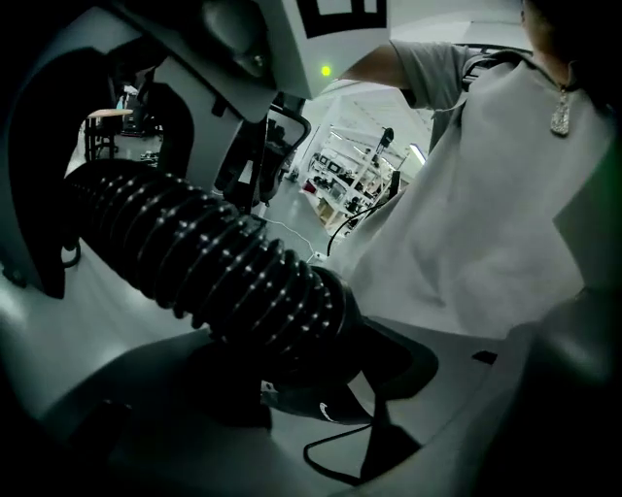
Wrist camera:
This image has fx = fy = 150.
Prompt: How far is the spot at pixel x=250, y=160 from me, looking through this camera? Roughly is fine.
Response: 0.85 metres, roughly.

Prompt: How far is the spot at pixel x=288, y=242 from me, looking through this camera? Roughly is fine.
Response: 1.65 metres, roughly.

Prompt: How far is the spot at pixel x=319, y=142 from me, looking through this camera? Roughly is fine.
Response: 3.09 metres, roughly.

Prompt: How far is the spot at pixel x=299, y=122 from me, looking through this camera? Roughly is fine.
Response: 0.74 metres, roughly.

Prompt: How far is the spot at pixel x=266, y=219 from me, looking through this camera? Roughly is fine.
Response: 1.78 metres, roughly.

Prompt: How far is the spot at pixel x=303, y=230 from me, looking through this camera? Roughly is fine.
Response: 2.02 metres, roughly.

